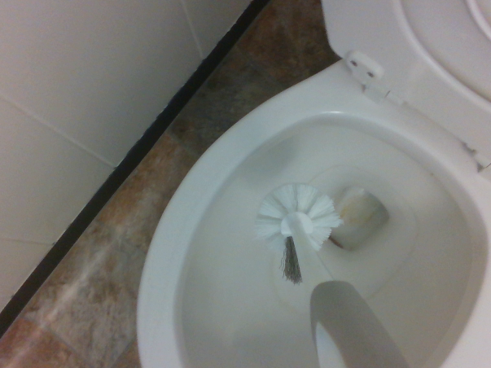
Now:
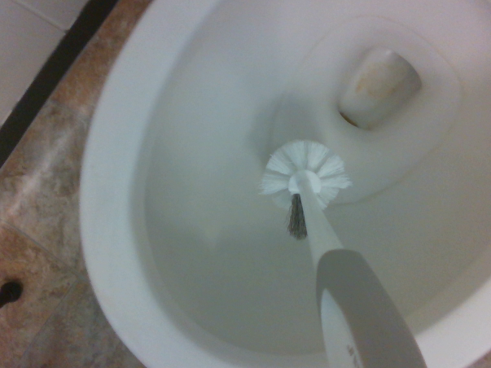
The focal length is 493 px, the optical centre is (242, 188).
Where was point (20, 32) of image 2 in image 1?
[84, 173]
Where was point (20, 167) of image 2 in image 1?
[63, 277]
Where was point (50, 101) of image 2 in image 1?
[94, 221]
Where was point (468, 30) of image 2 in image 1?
[416, 180]
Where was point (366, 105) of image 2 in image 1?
[349, 229]
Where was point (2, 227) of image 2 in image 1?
[40, 331]
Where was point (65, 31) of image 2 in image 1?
[114, 168]
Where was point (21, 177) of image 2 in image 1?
[62, 286]
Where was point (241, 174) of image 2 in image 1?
[252, 283]
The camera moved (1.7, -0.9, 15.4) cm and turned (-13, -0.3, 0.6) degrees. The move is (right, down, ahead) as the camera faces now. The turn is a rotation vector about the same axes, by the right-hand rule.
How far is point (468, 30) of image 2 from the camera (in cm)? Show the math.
Match in image 1: (416, 180)
Lens distortion: small
Corrected for the turn = (416, 180) rotated by (13, 0.3, -0.6) degrees = (424, 64)
Disparity in x = 424 - 468 = -44 px
Pixels from centre = 424 - 242 = 182 px
Depth = (focal length * move right - pixels from centre * move ahead) / disparity = (493 * 1.7 - 182 * 15.4) / (-44) = (838.1 - 2802.8) / (-44) = -1964.7 / (-44) = 44.7 cm
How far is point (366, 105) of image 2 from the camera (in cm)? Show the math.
Match in image 1: (349, 229)
Lens distortion: small
Corrected for the turn = (349, 229) rotated by (13, 0.3, -0.6) degrees = (352, 115)
Disparity in x = 352 - 366 = -14 px
Pixels from centre = 352 - 242 = 110 px
Depth = (focal length * move right - pixels from centre * move ahead) / disparity = (493 * 1.7 - 110 * 15.4) / (-14) = (838.1 - 1694) / (-14) = -855.9 / (-14) = 61.1 cm
